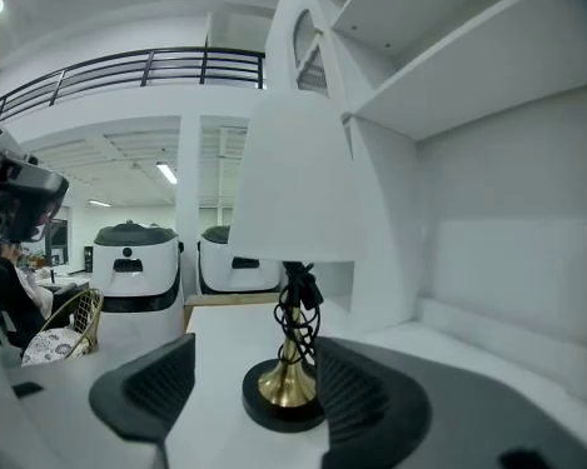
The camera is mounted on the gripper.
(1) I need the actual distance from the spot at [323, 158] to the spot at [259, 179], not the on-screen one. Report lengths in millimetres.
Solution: Close to 61 mm.
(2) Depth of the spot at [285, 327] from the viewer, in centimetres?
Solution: The camera is 21.8 cm from the spot at [285, 327].
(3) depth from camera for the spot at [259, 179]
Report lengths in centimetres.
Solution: It's roughly 16.6 cm from the lens.
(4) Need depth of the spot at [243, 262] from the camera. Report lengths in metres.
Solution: 1.123 m, roughly.
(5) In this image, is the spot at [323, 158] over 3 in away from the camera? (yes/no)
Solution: yes
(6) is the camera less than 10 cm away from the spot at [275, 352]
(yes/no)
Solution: no
